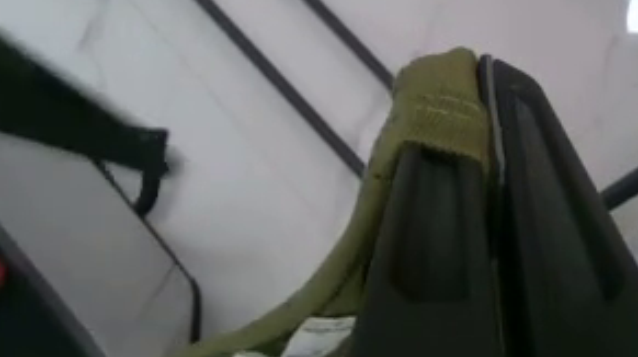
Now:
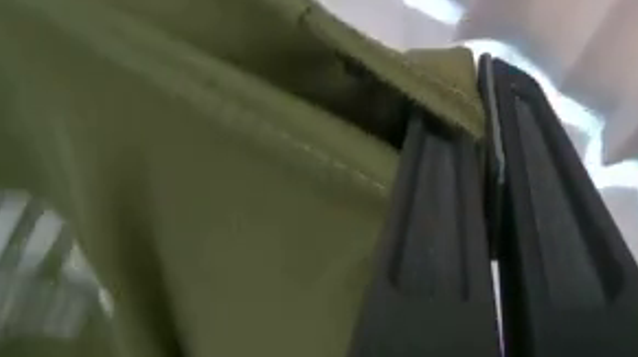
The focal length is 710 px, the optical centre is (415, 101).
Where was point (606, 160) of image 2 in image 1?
out of view
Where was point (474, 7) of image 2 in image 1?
out of view
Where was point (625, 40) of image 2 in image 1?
out of view
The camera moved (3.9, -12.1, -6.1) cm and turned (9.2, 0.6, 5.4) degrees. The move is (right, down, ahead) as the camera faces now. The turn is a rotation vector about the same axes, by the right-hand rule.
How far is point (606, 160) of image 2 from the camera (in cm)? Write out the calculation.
Same point in image 1: out of view, so can't triangulate
Depth by eye ≈ 147.0 cm
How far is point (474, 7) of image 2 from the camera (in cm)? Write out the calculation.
Same point in image 1: out of view, so can't triangulate
Depth by eye ≈ 153.0 cm
